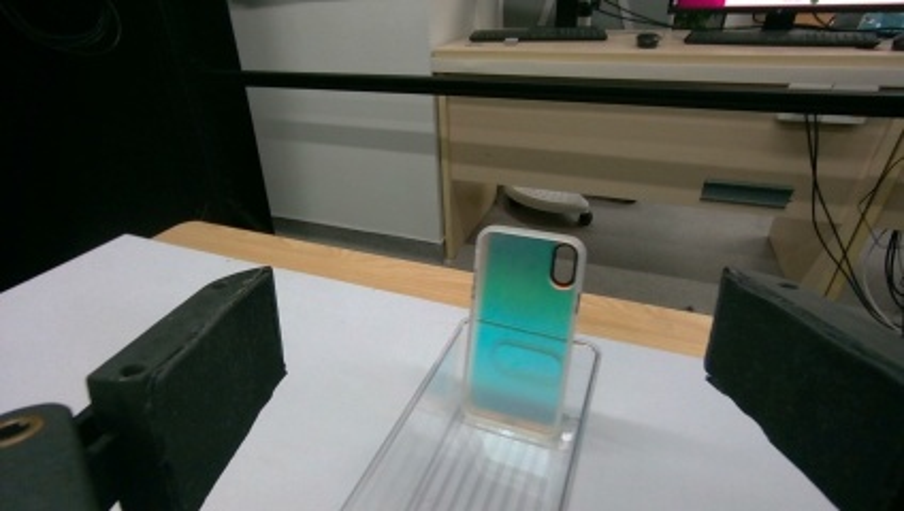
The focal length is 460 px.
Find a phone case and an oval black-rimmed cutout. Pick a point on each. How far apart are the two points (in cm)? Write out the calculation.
Phone case: at (529, 267), depth: about 31.6 cm
Oval black-rimmed cutout: at (563, 269), depth: about 30.9 cm
Gap across the image: about 2.2 cm
Depth gap = 31.6 - 30.9 = 0.7 cm
Distance = sqrt(gap across the image^2 + depth gap^2) = sqrt(2.2^2 + 0.7^2) = 2.3 cm
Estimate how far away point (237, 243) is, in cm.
65.7
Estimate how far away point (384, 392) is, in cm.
38.0
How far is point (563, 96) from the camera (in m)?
1.02
